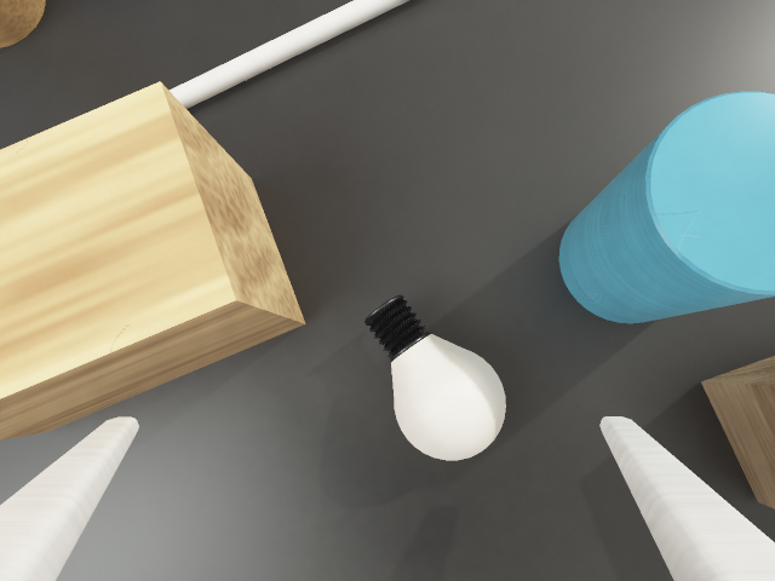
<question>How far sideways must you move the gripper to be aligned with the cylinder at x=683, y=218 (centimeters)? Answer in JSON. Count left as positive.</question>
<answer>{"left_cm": -5.0}</answer>
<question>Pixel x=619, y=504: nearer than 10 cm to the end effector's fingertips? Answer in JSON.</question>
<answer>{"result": true}</answer>
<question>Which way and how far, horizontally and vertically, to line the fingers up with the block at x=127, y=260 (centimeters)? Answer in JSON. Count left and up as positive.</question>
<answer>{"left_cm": 4.4, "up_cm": 2.9}</answer>
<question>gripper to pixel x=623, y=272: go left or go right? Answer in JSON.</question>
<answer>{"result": "right"}</answer>
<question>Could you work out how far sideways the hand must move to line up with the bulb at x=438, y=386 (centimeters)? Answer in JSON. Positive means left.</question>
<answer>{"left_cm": -1.4}</answer>
